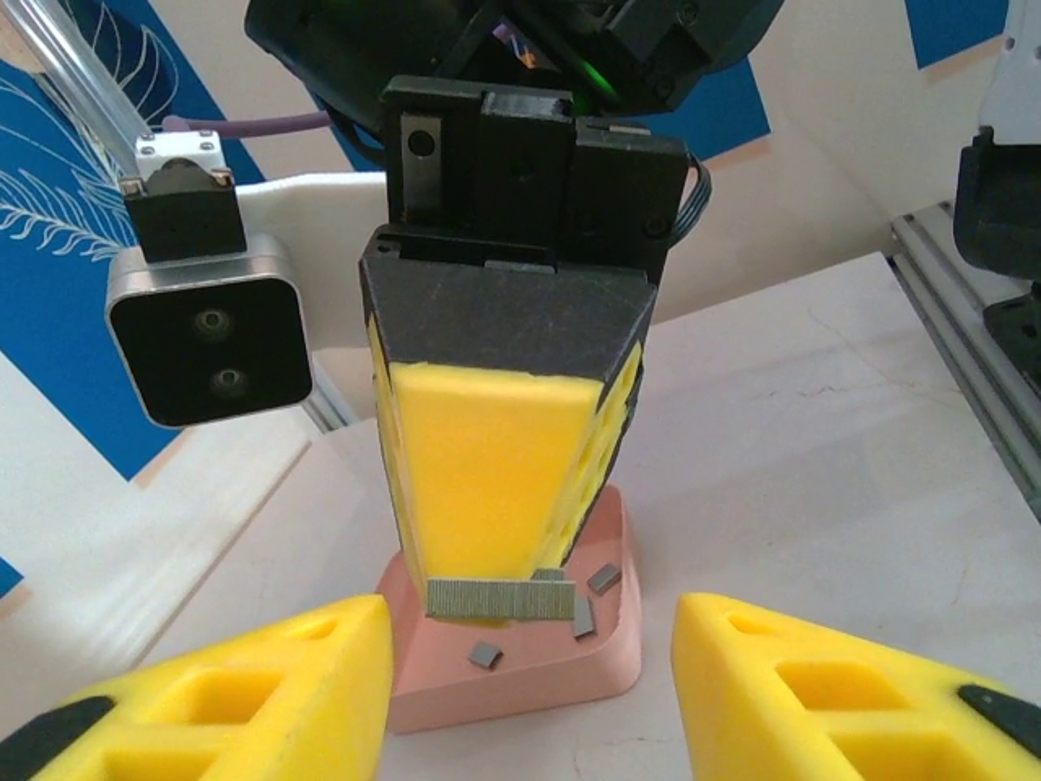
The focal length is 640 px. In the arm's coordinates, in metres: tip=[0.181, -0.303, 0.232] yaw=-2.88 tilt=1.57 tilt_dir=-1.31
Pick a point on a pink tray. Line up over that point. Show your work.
Pink tray: pixel (537, 679)
Spot straight below the gripper: (533, 629)
Gap right in the image ≈ -0.090 m
Gap up in the image ≈ 0.160 m, ignoring height (the point only appears below the landing spot because of the viewpoint)
Image right, in the arm's axes = (cos(yaw), sin(yaw)) = (cos(-2.88), sin(-2.88)) = (-0.966, -0.259)
Image up, in the arm's axes = (-sin(yaw), cos(yaw)) = (0.259, -0.966)
Move = gap right × image right + gap up × image up = -0.090 × (-0.966, -0.259) + 0.160 × (0.259, -0.966) = (0.128, -0.131) m
Goal = tip + move = (0.181, -0.303) + (0.128, -0.131) = (0.309, -0.434) m
Length of the move = √(0.128² + (-0.131)²) = 0.183 m
Lined up to begin with (within 0.02 m)? 0.183 ≥ 0.02, so no
